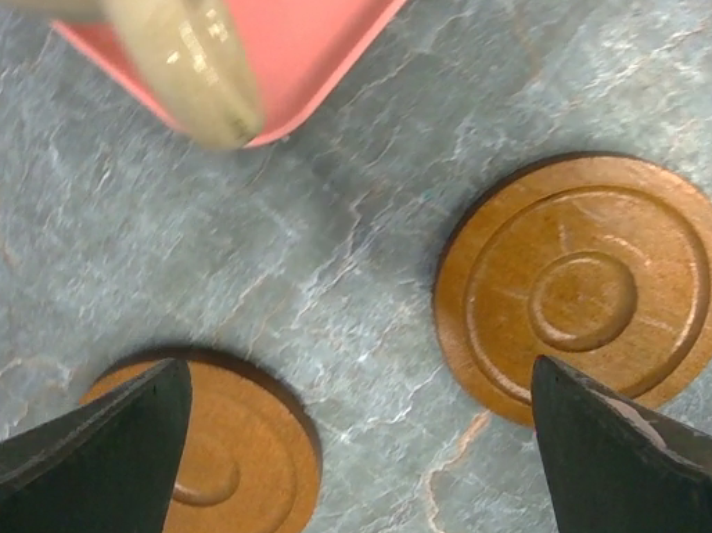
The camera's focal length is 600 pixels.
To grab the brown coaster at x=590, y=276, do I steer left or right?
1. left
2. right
2
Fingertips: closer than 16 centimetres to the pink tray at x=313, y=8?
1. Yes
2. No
1
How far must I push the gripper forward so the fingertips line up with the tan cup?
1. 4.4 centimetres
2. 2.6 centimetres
1
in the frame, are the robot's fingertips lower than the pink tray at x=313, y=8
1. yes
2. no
1
